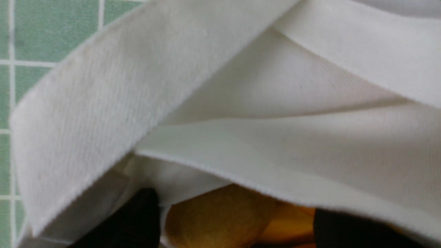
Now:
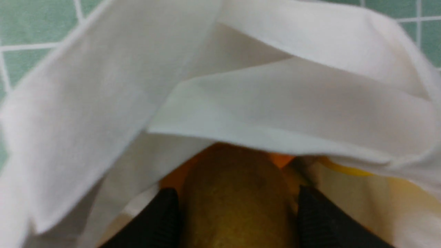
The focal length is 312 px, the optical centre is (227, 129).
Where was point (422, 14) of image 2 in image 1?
out of view
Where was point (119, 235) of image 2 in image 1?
on the gripper
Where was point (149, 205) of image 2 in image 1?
on the gripper
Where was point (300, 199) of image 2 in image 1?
on the gripper
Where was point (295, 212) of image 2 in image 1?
on the gripper
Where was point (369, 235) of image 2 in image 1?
on the gripper
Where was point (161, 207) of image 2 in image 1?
on the gripper
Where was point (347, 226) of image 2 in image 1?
on the gripper
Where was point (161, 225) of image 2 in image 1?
on the gripper
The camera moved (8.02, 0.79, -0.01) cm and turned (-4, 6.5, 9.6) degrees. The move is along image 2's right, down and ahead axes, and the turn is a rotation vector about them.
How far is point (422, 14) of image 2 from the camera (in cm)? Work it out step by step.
In image 1: out of view, so can't triangulate
Depth by eye ≈ 22.5 cm
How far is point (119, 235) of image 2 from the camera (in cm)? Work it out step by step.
In image 1: it moves with the camera, so can't triangulate
Depth by eye ≈ 8.3 cm
